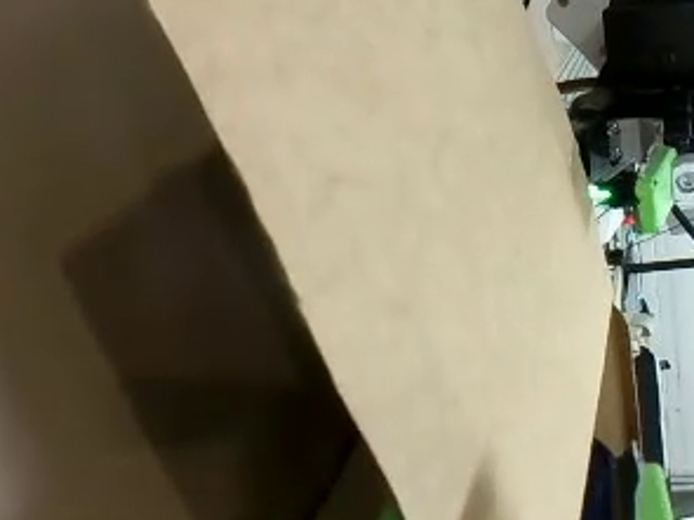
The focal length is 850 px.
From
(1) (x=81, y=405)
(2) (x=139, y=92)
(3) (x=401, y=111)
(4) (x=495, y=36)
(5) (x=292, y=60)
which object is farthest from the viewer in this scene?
(4) (x=495, y=36)

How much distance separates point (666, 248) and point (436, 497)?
7.820 ft

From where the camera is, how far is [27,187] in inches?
6.61

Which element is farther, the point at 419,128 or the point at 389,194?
the point at 419,128

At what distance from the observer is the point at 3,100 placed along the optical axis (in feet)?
0.53

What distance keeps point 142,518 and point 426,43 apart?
0.419ft

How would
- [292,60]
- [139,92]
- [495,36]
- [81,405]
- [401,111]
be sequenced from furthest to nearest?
[495,36] > [139,92] > [81,405] > [401,111] > [292,60]

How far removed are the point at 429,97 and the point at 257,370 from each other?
110mm

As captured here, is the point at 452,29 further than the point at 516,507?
Yes

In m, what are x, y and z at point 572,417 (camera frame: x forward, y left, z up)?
(0.229, -0.062, -0.044)

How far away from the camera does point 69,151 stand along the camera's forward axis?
0.18m

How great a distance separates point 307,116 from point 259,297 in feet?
0.44

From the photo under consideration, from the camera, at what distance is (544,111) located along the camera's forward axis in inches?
11.26

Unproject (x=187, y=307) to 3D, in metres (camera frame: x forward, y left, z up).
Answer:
(0.220, 0.042, -0.012)

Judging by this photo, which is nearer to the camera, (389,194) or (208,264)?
(389,194)

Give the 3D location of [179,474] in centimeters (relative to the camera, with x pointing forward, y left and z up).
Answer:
(21.0, 4.3, -5.4)

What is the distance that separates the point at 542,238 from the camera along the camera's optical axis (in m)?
0.23

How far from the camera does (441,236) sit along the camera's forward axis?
159 mm

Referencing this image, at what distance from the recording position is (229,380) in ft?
0.77

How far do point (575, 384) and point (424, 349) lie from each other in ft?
0.37

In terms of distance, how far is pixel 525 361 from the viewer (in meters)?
0.19

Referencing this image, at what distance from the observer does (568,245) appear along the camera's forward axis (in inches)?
10.38

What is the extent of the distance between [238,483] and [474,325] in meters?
0.10
